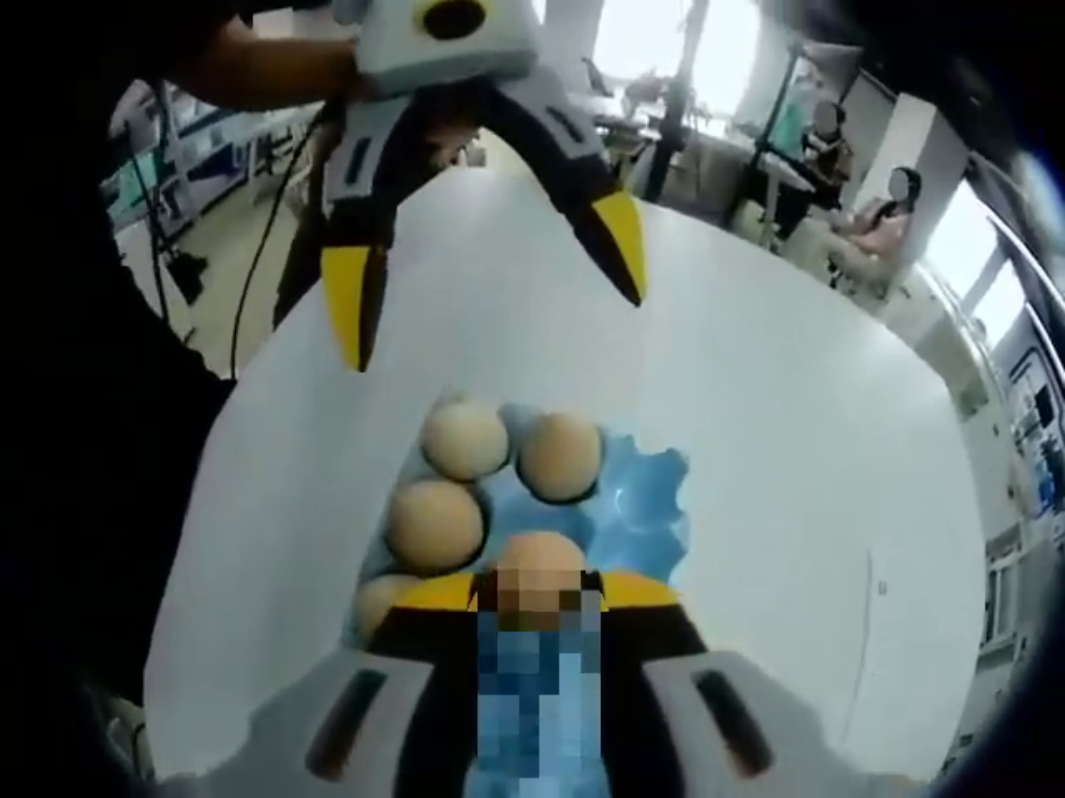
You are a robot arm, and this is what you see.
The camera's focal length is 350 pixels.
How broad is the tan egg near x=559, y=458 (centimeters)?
Roughly 4 cm.
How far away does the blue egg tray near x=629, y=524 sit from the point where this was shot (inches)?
Maybe 7 in.
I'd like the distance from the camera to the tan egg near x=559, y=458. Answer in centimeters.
Around 16 cm.
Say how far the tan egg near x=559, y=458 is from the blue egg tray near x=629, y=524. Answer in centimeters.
Estimated: 5 cm.
